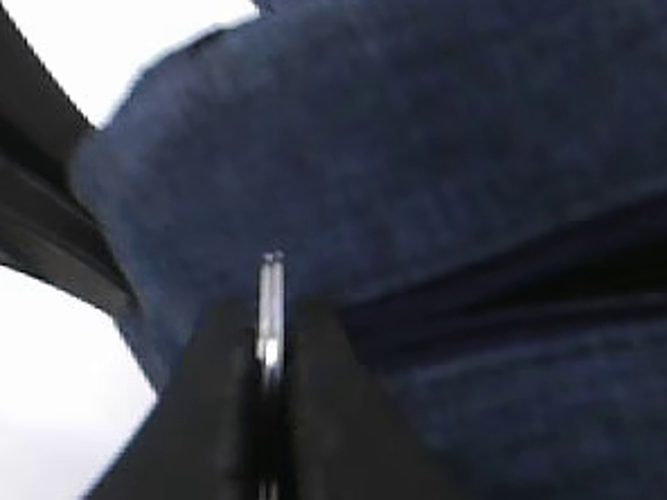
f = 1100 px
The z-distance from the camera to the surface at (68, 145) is 18 cm.
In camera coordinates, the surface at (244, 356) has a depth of 10 cm.
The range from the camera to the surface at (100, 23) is 43 cm.
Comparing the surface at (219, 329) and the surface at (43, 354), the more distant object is the surface at (43, 354).
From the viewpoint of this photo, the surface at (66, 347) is 38 cm away.
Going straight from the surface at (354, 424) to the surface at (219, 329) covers 2 cm.
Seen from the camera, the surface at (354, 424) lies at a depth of 9 cm.
